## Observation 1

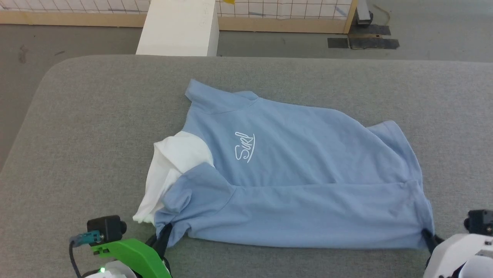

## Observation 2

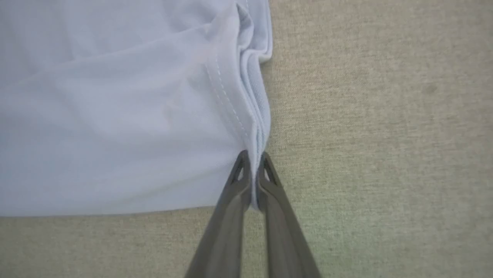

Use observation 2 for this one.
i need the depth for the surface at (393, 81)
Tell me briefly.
About 4.2 in.
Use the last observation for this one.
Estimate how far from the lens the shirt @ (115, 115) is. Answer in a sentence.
The depth is 4.8 in.
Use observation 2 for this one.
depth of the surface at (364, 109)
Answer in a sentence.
It's 4.2 in away.
